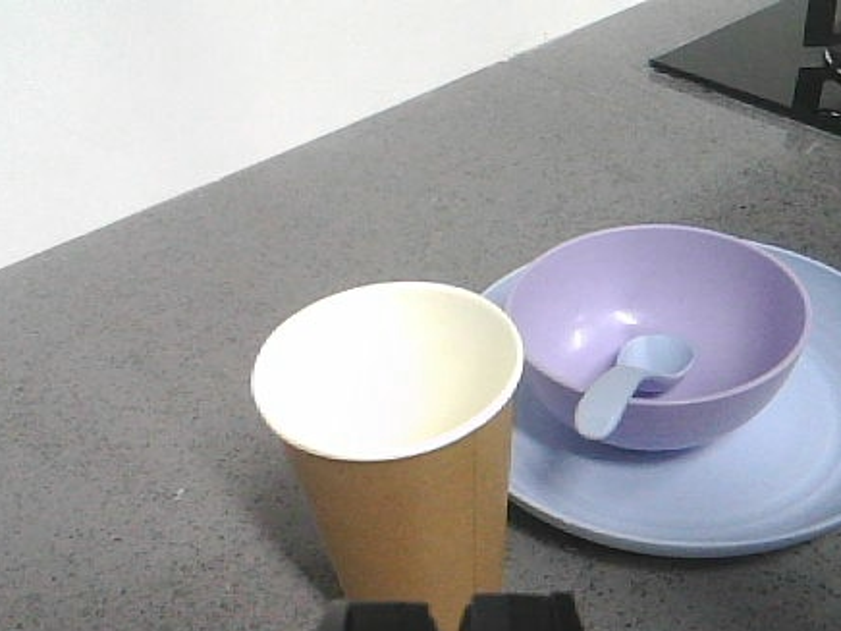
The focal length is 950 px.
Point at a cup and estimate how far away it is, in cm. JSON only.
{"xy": [386, 381], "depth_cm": 35.3}
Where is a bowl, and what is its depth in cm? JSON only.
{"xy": [606, 288], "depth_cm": 48.3}
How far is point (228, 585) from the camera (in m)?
0.41
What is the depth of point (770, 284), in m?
0.45
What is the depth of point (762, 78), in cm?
71.3
